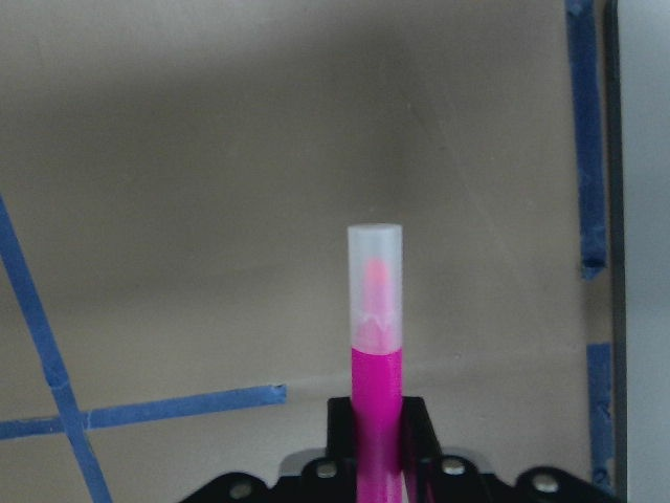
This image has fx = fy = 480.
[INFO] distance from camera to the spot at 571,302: 20.1 centimetres
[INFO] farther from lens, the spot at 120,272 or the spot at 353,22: The spot at 120,272
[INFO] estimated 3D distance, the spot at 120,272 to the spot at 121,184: 3.8 centimetres
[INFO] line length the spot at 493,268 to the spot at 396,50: 9.4 centimetres
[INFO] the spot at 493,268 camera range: 19.9 centimetres
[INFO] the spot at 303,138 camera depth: 18.8 centimetres
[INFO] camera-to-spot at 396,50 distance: 17.7 centimetres
